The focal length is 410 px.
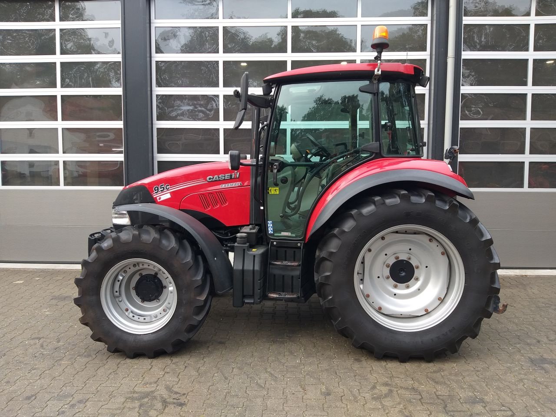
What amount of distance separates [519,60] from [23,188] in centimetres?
797

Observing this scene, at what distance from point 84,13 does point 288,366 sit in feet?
20.5

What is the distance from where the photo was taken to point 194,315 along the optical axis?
10.8 feet

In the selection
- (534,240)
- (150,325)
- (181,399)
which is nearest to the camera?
(181,399)

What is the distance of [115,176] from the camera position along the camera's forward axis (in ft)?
21.5

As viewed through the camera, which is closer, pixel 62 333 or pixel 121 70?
pixel 62 333

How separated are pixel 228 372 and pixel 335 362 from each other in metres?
0.85

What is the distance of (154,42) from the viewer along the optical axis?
644 cm

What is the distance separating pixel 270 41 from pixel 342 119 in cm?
354

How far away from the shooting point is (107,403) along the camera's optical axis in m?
2.71

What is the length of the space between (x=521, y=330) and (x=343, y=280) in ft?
6.74

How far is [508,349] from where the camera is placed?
3.49 m

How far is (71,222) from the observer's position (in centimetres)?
652

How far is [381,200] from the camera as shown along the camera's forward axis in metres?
3.15

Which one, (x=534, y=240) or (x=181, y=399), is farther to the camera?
(x=534, y=240)

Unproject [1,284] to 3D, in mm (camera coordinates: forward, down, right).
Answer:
(5535, 1034, -3752)

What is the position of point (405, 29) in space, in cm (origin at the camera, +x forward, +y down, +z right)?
(626, -275, 196)

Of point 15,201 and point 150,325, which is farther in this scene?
point 15,201

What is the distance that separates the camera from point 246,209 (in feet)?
12.6

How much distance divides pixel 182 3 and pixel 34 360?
547 centimetres

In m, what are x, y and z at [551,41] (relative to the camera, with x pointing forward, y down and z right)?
(6.09, -2.50, 4.09)

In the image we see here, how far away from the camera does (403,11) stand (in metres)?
6.26

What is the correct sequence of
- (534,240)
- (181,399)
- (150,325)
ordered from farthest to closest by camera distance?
(534,240) → (150,325) → (181,399)
